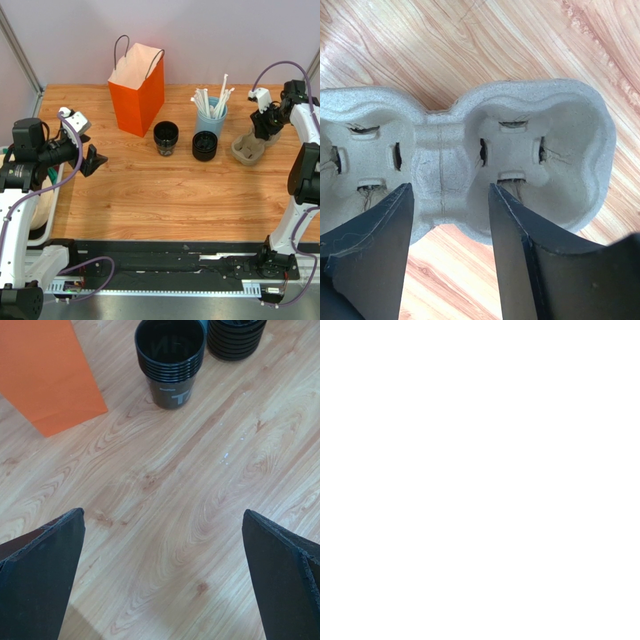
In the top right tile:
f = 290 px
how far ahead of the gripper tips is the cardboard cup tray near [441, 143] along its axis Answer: Something like 0.031 metres.
